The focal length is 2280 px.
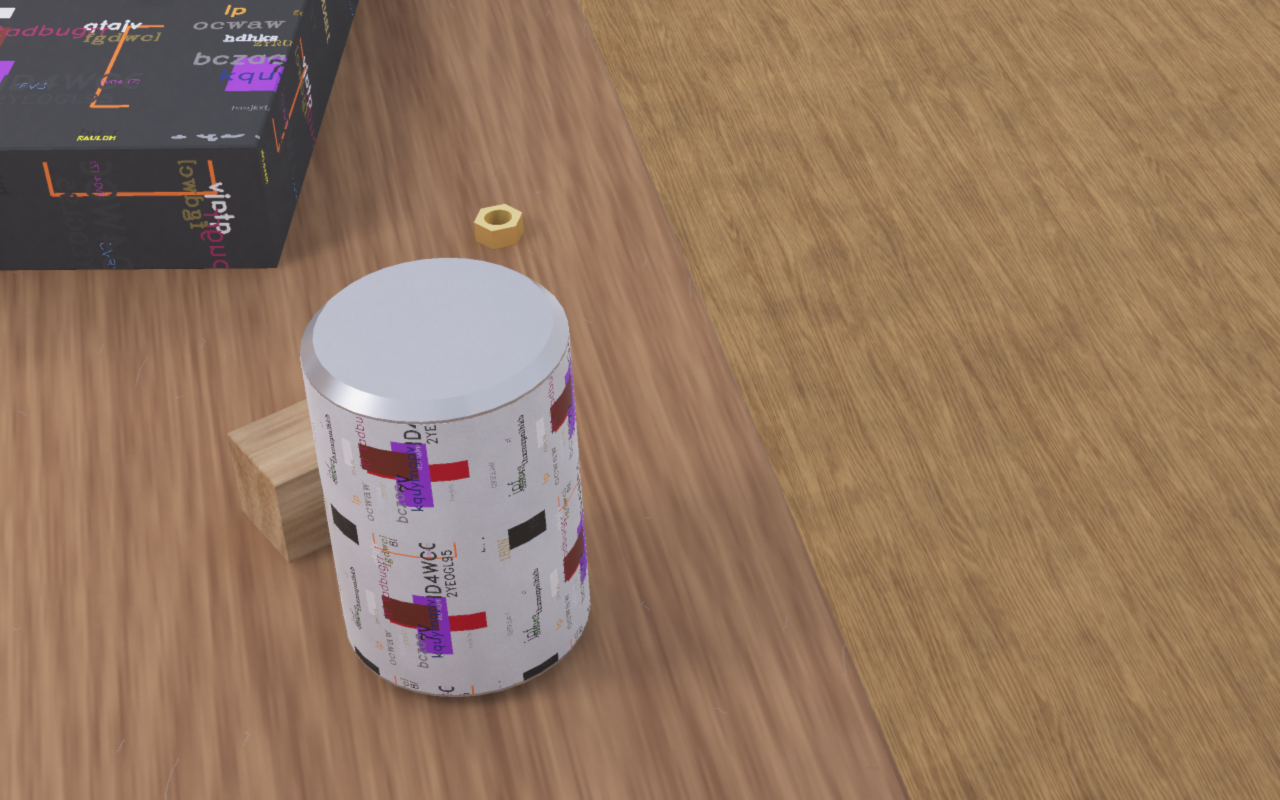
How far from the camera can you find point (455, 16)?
3.260ft

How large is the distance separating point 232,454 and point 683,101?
203.4 centimetres

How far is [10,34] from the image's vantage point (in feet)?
2.907

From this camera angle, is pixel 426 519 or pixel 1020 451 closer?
pixel 426 519

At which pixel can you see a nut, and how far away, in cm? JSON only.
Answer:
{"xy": [499, 226], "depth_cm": 84.6}

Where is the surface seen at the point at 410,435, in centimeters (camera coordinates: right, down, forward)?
(-6.0, 0.9, 60.2)

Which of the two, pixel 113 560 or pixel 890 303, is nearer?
pixel 113 560

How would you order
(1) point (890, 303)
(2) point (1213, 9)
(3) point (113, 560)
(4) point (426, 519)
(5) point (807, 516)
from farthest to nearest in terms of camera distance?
(2) point (1213, 9) → (1) point (890, 303) → (5) point (807, 516) → (3) point (113, 560) → (4) point (426, 519)

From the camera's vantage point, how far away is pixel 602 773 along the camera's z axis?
0.641 m

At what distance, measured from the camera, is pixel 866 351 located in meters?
2.309

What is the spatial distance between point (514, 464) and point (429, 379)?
0.109 ft

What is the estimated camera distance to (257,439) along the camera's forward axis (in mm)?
714

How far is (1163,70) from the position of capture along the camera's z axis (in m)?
2.721

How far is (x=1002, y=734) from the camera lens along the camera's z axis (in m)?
1.886

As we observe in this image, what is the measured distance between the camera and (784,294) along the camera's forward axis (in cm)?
239.3

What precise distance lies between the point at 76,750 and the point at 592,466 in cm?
19.0

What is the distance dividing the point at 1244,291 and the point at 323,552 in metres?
1.802

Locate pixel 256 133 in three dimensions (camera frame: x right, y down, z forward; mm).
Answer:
(-138, -96, 819)
